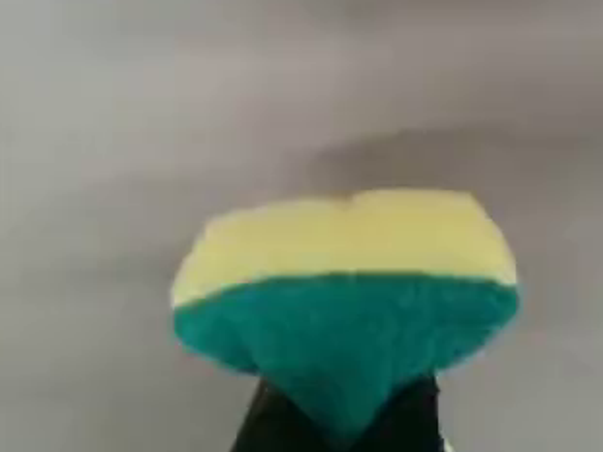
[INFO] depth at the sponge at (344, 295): 13.1 centimetres
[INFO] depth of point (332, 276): 13.2 centimetres
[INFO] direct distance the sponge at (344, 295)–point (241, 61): 8.7 centimetres
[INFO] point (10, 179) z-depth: 21.7 centimetres
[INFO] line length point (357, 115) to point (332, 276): 7.7 centimetres
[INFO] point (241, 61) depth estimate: 19.4 centimetres
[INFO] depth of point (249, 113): 20.1 centimetres
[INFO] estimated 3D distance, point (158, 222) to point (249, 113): 4.3 centimetres
